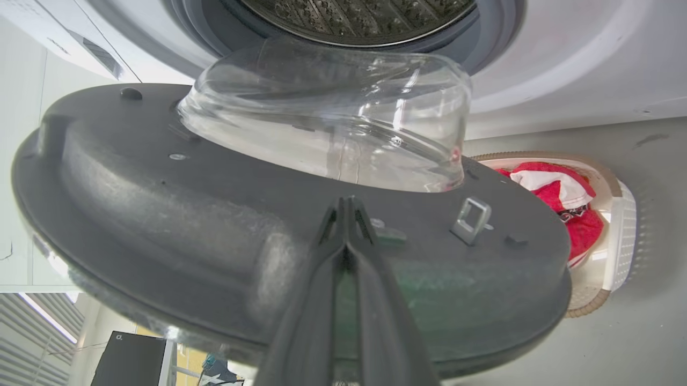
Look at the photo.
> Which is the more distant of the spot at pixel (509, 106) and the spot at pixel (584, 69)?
The spot at pixel (509, 106) lies farther out.
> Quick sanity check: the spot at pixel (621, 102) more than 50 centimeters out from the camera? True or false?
false
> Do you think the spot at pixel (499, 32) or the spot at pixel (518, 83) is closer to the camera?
The spot at pixel (499, 32), I think.
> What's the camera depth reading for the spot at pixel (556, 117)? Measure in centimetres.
40.2 centimeters.
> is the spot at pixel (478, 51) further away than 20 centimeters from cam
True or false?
true
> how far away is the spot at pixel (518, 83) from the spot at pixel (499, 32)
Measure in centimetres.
Looks like 10.8 centimeters.
